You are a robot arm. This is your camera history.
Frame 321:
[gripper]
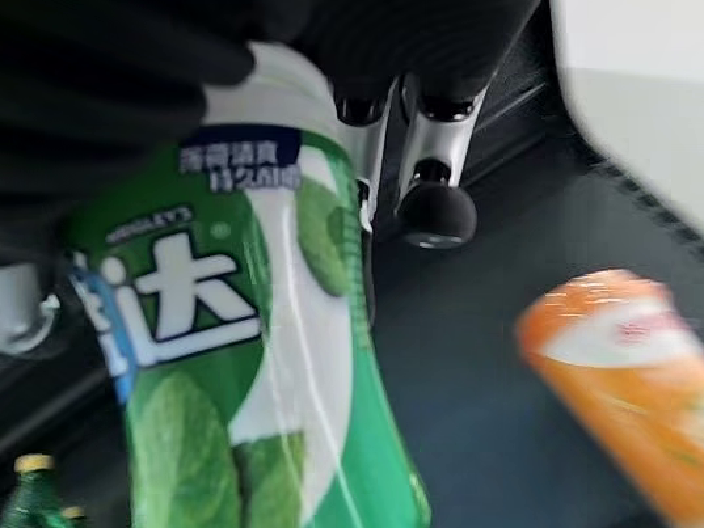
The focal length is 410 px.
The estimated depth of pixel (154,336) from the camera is 6.0 centimetres.
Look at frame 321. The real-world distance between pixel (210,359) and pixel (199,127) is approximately 3.5 centimetres.
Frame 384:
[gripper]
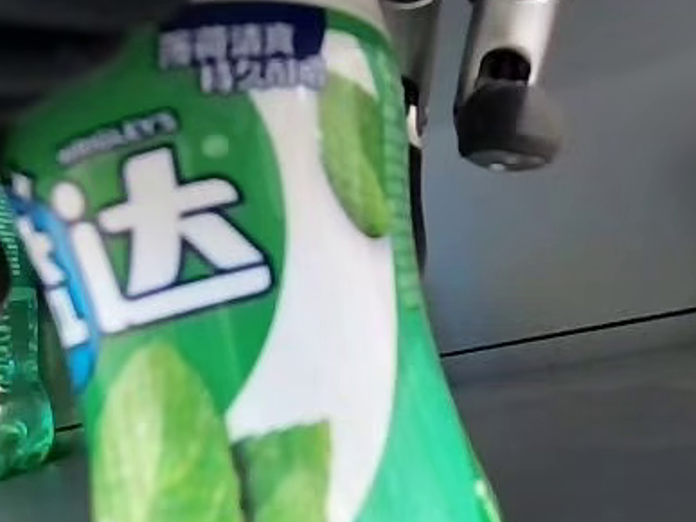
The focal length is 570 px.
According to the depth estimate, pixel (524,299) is 27.4 centimetres from the camera.
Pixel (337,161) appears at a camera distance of 6.4 centimetres.
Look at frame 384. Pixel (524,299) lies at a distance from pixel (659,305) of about 5.9 centimetres.
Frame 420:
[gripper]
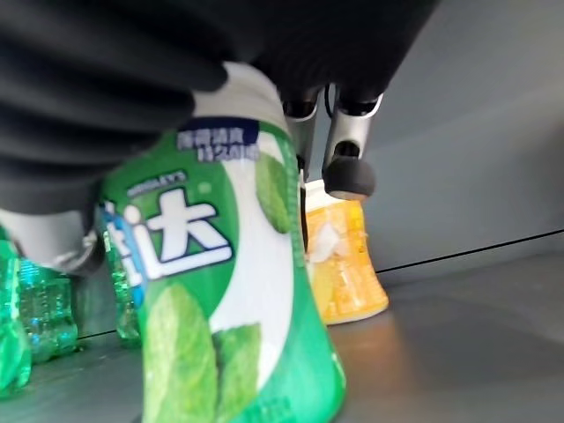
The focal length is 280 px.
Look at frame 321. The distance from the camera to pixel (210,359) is 5.9 centimetres.
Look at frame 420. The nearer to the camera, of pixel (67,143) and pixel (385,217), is pixel (67,143).
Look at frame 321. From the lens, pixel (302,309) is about 6.4 centimetres away.
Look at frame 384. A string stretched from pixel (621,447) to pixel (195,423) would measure 12.5 centimetres.
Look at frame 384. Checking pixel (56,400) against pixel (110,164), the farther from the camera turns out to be pixel (56,400).
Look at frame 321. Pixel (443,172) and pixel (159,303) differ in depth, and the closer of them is pixel (159,303).
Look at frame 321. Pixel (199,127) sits 6.2 centimetres from the camera.
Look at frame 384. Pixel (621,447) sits 14.8 centimetres from the camera.
